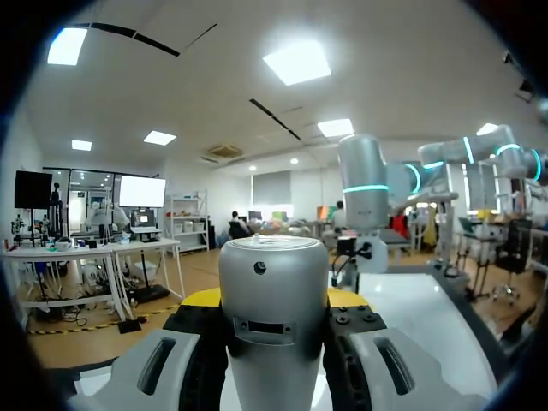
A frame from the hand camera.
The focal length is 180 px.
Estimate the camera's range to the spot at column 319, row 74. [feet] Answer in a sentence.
The distance from the camera to the spot at column 319, row 74 is 5.2 ft.
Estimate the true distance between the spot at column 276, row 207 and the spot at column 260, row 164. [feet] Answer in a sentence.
The 3D distance between the spot at column 276, row 207 and the spot at column 260, row 164 comes to 4.6 ft.
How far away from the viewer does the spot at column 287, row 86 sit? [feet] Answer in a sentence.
Along the camera's viewing axis, the spot at column 287, row 86 is 6.5 ft out.
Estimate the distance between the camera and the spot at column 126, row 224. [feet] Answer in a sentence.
The camera is separated from the spot at column 126, row 224 by 6.5 ft.
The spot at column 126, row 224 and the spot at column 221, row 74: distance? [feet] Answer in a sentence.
distance from the spot at column 126, row 224 to the spot at column 221, row 74 is roughly 8.0 ft
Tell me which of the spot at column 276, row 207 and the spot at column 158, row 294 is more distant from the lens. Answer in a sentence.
In terms of distance to the camera, between the spot at column 276, row 207 and the spot at column 158, row 294 the larger belongs to the spot at column 276, row 207.
